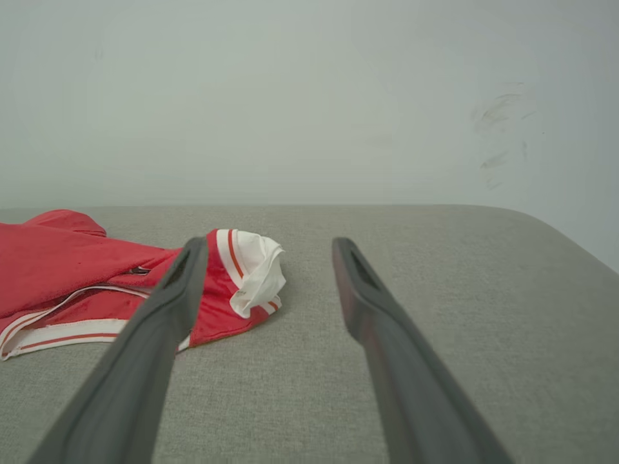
The camera sees the spot at (445, 147) at a depth of 25.4 in.
The real-world distance between the spot at (354, 432) and the spot at (489, 363) is approximately 4.8 in.
The estimated depth of the spot at (442, 37) from the camera is 22.0 in.
From the viewpoint of this photo, the spot at (489, 363) is 10.0 in away.
